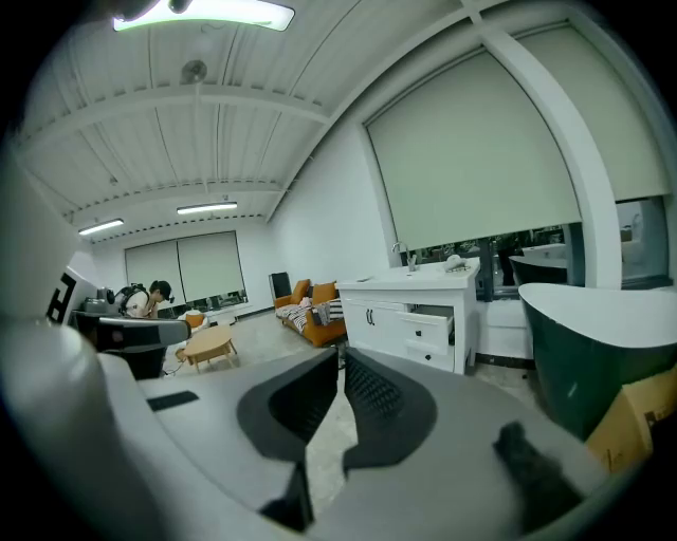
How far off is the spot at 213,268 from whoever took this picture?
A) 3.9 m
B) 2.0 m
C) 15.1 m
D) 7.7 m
A)
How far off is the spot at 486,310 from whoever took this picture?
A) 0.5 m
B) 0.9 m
B)
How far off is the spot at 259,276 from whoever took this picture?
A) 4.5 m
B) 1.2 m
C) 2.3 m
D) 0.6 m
A)
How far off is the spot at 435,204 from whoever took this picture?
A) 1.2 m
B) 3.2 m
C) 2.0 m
A)
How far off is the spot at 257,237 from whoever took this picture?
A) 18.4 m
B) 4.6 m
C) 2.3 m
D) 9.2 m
B)
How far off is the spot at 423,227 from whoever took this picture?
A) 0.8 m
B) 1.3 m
B)
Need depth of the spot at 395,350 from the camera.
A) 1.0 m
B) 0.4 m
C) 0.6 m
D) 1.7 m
A)
